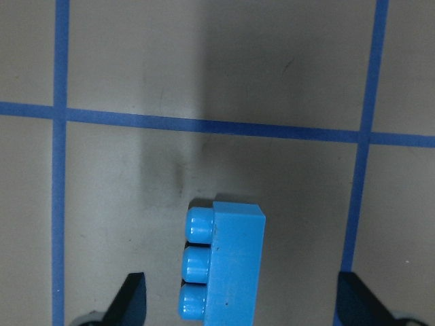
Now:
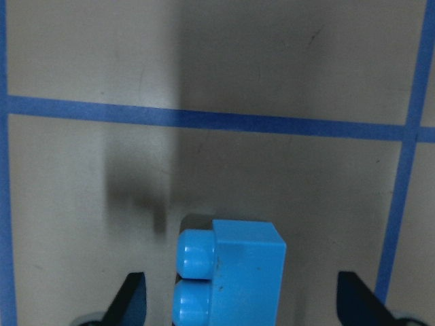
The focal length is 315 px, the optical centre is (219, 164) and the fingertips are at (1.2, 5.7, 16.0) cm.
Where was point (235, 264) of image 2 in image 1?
[228, 231]
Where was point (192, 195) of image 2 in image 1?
[198, 183]
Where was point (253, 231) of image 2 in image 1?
[242, 208]
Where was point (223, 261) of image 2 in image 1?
[219, 228]
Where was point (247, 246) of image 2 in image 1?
[237, 218]
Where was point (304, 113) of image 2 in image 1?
[282, 122]
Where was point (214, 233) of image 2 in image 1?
[213, 210]
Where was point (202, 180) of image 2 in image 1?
[205, 171]
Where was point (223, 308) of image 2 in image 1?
[219, 264]
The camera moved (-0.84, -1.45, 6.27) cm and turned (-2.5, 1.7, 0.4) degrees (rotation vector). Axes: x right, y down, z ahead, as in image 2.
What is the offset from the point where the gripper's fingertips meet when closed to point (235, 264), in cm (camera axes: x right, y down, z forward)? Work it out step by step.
Match in image 1: (228, 231)
Lens distortion: small
With the camera's turn undone = (228, 231) rotated by (2.5, -1.7, -0.4) degrees = (219, 217)
Parallax in y = 217 − 264 = -47 px
Pixels from centre = 217 − 164 = 53 px
Depth = (focal length × move down − pixels from centre × move ahead) ÷ parallax = (315 × (-1.45) − 53 × 6.27) ÷ (-47) = (-456.75 − 332.31) ÷ (-47) = -789.06 ÷ (-47) = 16.8 cm
Right of the camera = (x − centre x) × depth ÷ focal length = (235 − 219) × 16.8 ÷ 315 = 0.9 cm
Down from the camera = (y − centre y) × depth ÷ focal length = (264 − 164) × 16.8 ÷ 315 = 5.3 cm
Offset = (right, down, depth) − fingertips = (0.9, 5.3, 16.8) − (1.2, 5.7, 16.0) = (-0.3, -0.4, 0.8) cm
Between the fingers? maybe
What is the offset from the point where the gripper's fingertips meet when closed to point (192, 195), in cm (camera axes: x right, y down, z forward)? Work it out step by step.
Match in image 1: (198, 183)
Lens distortion: small
With the camera's turn undone = (198, 183) rotated by (2.5, -1.7, -0.4) degrees = (189, 169)
Parallax in y = 169 − 195 = -26 px
Pixels from centre = 169 − 164 = 5 px
Depth = (focal length × move down − pixels from centre × move ahead) ÷ parallax = (315 × (-1.45) − 5 × 6.27) ÷ (-26) = (-456.75 − 31.35) ÷ (-26) = -488.1 ÷ (-26) = 18.8 cm
Right of the camera = (x − centre x) × depth ÷ focal length = (192 − 219) × 18.8 ÷ 315 = -1.6 cm
Down from the camera = (y − centre y) × depth ÷ focal length = (195 − 164) × 18.8 ÷ 315 = 1.9 cm
Offset = (right, down, depth) − fingertips = (-1.6, 1.9, 18.8) − (1.2, 5.7, 16.0) = (-2.8, -3.8, 2.8) cm
Between the fingers? no
